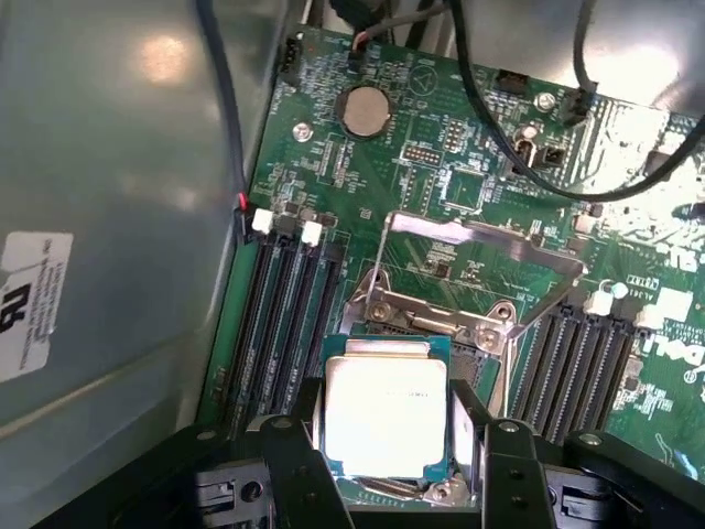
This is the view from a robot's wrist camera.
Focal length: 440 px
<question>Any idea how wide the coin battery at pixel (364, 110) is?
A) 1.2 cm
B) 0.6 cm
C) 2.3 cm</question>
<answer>C)</answer>
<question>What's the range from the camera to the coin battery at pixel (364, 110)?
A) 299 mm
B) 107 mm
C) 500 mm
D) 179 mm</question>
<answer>D)</answer>
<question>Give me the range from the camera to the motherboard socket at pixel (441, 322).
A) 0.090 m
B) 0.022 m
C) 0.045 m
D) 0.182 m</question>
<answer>D)</answer>
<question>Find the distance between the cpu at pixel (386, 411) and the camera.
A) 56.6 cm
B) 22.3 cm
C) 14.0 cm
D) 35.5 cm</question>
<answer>C)</answer>
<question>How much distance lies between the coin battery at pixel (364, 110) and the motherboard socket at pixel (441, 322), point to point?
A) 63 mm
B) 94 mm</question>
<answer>B)</answer>
